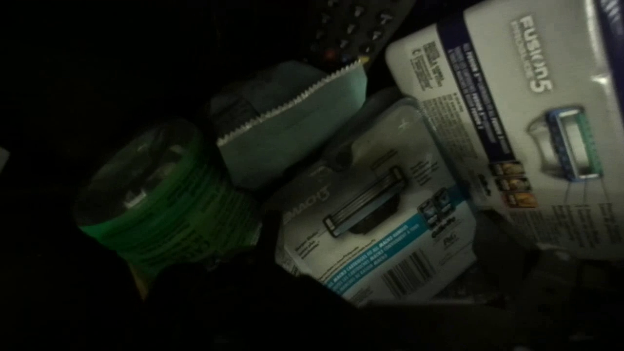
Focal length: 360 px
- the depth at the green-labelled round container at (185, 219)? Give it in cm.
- about 15.2 cm
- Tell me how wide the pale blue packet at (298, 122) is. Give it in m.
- about 0.051 m
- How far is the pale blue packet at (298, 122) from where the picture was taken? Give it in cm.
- about 17.0 cm
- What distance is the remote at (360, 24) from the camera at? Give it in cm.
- about 17.0 cm
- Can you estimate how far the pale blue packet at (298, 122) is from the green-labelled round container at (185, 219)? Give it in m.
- about 0.067 m
